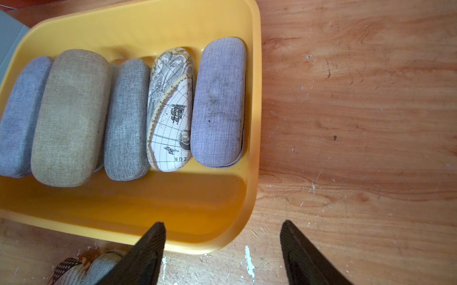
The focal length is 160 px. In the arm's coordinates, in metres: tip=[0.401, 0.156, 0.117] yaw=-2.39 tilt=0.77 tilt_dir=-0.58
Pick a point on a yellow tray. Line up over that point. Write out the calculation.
Yellow tray: pixel (202, 200)
Where the gripper would land: (233, 221)
Gap right in the image ≈ -0.051 m
Gap up in the image ≈ 0.010 m
Image right, in the arm's axes = (cos(yaw), sin(yaw)) = (cos(-2.39), sin(-2.39)) = (-0.731, -0.683)
Image up, in the arm's axes = (-sin(yaw), cos(yaw)) = (0.683, -0.731)
Move = gap right · image right + gap up · image up = -0.051 · (-0.731, -0.683) + 0.010 · (0.683, -0.731) = (0.044, 0.028) m
Target = tip + move = (0.401, 0.156) + (0.044, 0.028) = (0.445, 0.184) m
Distance to move = √(0.044² + 0.028²) = 0.052 m
Already lined up (within 0.02 m)? 0.052 ≥ 0.02, so no
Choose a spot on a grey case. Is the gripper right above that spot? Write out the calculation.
Grey case: pixel (218, 114)
Where the gripper would land: (233, 221)
Gap right in the image ≈ -0.022 m
Gap up in the image ≈ 0.097 m
Image right, in the arm's axes = (cos(yaw), sin(yaw)) = (cos(-2.39), sin(-2.39)) = (-0.731, -0.683)
Image up, in the arm's axes = (-sin(yaw), cos(yaw)) = (0.683, -0.731)
Move = gap right · image right + gap up · image up = -0.022 · (-0.731, -0.683) + 0.097 · (0.683, -0.731) = (0.082, -0.056) m
Target = tip + move = (0.401, 0.156) + (0.082, -0.056) = (0.483, 0.100) m
Distance to move = √(0.082² + (-0.056)²) = 0.099 m
Lined up (within 0.02 m)? 0.099 ≥ 0.02, so no
